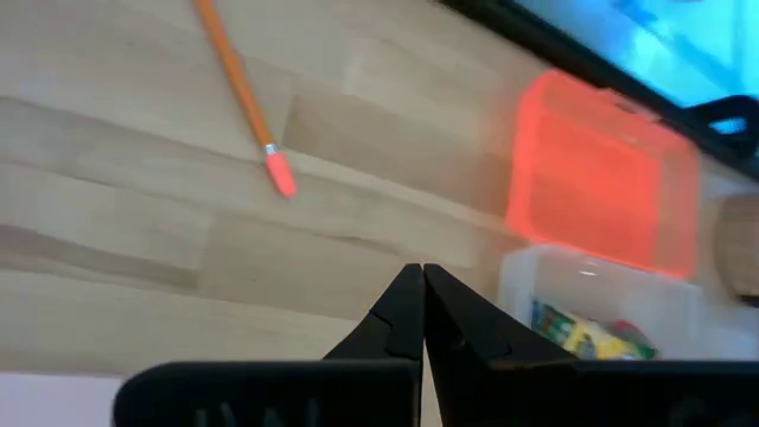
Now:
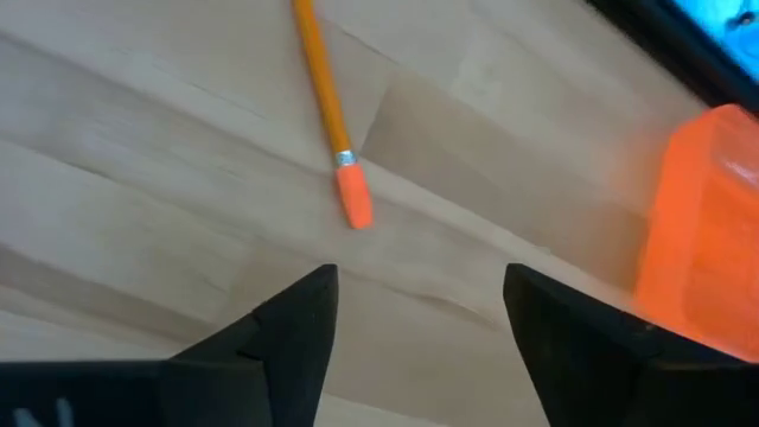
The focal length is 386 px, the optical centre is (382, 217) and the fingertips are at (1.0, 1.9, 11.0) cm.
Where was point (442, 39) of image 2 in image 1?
[331, 52]
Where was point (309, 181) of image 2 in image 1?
[248, 169]
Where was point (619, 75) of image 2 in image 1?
[479, 58]
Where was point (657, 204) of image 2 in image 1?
[515, 150]
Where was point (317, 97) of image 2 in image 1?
[242, 108]
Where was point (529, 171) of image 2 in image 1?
[411, 138]
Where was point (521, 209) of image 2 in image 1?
[408, 167]
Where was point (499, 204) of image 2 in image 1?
[391, 166]
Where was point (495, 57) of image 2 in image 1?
[375, 59]
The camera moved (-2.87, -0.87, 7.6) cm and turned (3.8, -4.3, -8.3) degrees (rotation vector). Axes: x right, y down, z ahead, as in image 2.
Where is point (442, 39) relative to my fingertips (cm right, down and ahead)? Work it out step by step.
Same point in image 1: (331, 52)
Lens distortion: small
Corrected for the turn = (331, 52) rotated by (-3.8, 4.3, 8.3) degrees = (383, 79)
Parallax in x = 383 - 442 = -59 px
Pixels from centre = 383 - 382 = 1 px
Depth = (focal length * move right - pixels from centre * move ahead) / parallax = (386 * (-2.87) - 1 * 7.6) / (-59) = (-1107.82 - 7.6) / (-59) = -1115.42 / (-59) = 18.9 cm
Right of the camera = (x - centre x) * depth / focal length = (442 - 382) * 18.9 / 386 = 2.9 cm
Down from the camera = (y - centre y) * depth / focal length = (39 - 217) * 18.9 / 386 = -8.7 cm
Offset = (right, down, depth) - fingertips = (2.9, -8.7, 18.9) - (1.0, 1.9, 11.0) = (1.9, -10.6, 7.9) cm
Between the fingers? no
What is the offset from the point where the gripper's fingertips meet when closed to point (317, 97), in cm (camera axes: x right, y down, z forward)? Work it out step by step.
Same point in image 1: (242, 108)
Lens distortion: small
Corrected for the turn = (242, 108) rotated by (-3.8, 4.3, 8.3) degrees = (291, 121)
Parallax in x = 291 - 317 = -26 px
Pixels from centre = 291 - 382 = -91 px
Depth = (focal length * move right - pixels from centre * move ahead) / parallax = (386 * (-2.87) - (-91) * 7.6) / (-26) = (-1107.82 - (-691.6)) / (-26) = -416.22 / (-26) = 16.0 cm
Right of the camera = (x - centre x) * depth / focal length = (317 - 382) * 16.0 / 386 = -2.7 cm
Down from the camera = (y - centre y) * depth / focal length = (97 - 217) * 16.0 / 386 = -5.0 cm
Offset = (right, down, depth) - fingertips = (-2.7, -5.0, 16.0) - (1.0, 1.9, 11.0) = (-3.7, -6.9, 5.0) cm
Between the fingers? no
